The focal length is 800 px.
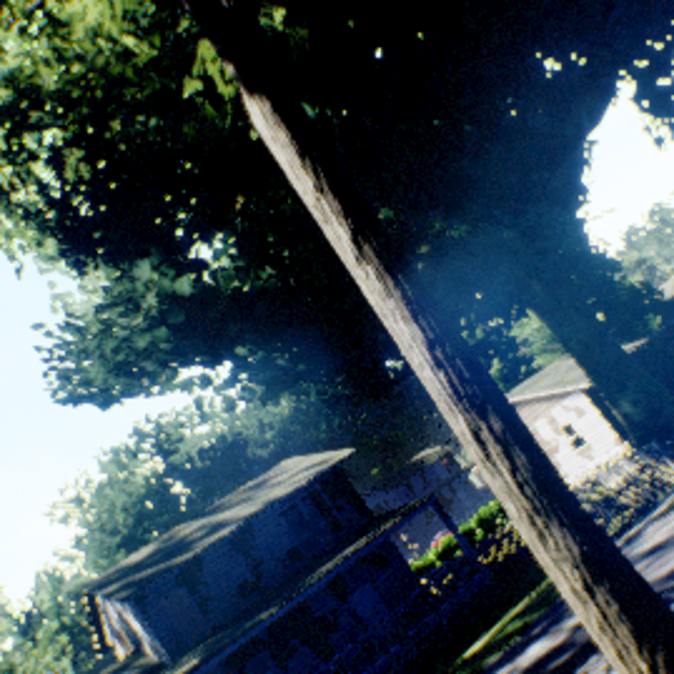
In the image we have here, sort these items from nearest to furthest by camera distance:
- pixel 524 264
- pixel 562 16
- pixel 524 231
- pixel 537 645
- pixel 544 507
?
pixel 544 507, pixel 537 645, pixel 524 264, pixel 562 16, pixel 524 231

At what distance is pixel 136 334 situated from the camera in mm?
22272

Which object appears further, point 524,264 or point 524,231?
point 524,231

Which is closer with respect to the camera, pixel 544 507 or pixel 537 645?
pixel 544 507

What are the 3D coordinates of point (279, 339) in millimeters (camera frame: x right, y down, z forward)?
(-1632, 107, 23076)

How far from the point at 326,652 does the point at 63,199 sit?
1946cm

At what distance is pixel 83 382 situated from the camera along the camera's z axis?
28355 mm

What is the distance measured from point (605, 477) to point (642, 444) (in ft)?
5.80

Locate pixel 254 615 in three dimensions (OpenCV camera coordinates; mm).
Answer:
(-2880, 9800, 27962)

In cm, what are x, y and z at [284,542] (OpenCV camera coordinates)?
(-213, 848, 3275)

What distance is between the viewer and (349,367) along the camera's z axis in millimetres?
26356

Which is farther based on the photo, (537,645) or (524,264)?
(524,264)

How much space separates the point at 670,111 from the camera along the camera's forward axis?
114ft

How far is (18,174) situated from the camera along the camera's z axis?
79.5 ft

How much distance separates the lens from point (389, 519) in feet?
100.0

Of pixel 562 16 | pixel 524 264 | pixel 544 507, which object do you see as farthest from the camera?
pixel 562 16

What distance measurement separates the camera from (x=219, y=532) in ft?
103

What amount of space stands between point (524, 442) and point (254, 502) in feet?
89.4

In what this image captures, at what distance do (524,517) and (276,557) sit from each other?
26.0m

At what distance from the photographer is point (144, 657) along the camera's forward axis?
32203 mm

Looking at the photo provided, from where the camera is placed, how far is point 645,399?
27.9 metres

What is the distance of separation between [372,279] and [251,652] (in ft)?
83.6

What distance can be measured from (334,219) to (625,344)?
37500 mm
